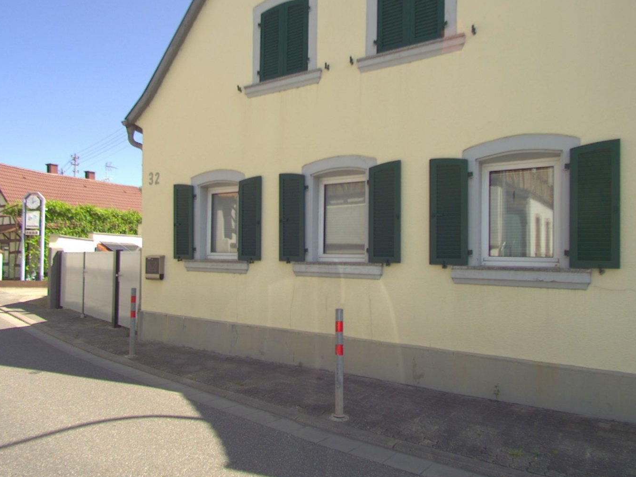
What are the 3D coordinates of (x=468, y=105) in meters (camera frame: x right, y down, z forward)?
(1.65, -1.44, 5.39)

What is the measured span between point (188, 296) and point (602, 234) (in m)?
5.65

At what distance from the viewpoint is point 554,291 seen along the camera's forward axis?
4946 millimetres

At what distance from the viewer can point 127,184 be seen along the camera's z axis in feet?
122

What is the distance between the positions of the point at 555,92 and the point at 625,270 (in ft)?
5.96

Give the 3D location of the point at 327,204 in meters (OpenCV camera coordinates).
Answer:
(0.12, -0.46, 6.59)

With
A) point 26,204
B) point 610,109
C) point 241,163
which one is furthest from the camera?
point 26,204

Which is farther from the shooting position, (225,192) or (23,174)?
(23,174)

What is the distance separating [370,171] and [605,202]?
2457 millimetres

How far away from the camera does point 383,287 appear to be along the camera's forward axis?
5.83 m

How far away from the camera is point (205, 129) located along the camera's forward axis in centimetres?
741

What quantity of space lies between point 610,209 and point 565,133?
2.82 feet

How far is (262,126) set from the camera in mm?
6854

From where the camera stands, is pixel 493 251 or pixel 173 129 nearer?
pixel 493 251

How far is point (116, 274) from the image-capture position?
9447 millimetres

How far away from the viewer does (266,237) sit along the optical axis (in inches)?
266

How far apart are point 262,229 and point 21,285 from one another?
1657cm

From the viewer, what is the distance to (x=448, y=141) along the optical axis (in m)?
5.43

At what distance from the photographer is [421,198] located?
18.4ft

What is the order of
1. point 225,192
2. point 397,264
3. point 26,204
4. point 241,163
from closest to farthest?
point 397,264 < point 241,163 < point 225,192 < point 26,204

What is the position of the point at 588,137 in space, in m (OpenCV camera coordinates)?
(2.61, -0.95, 4.80)

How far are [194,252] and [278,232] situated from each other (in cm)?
163

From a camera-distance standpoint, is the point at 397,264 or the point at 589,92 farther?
the point at 397,264
